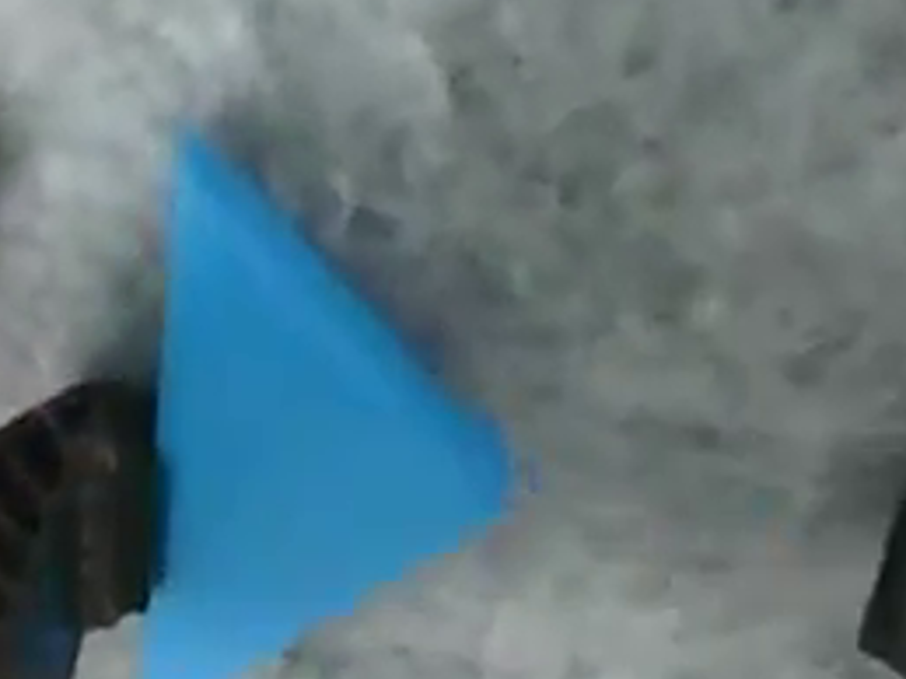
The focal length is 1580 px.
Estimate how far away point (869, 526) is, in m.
0.12
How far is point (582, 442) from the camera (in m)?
0.12
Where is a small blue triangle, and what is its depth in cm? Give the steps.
Location: (323, 463)
Opposite edges: (160, 427), (502, 448)
Apparent span = √((502 − 160)² + (448 − 427)²) = 343 px
Actual span ≈ 2.4 cm
Depth = focal length × actual span / apparent span = 1580 × 2.4 / 343 = 11.1 cm
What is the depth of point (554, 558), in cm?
11.9
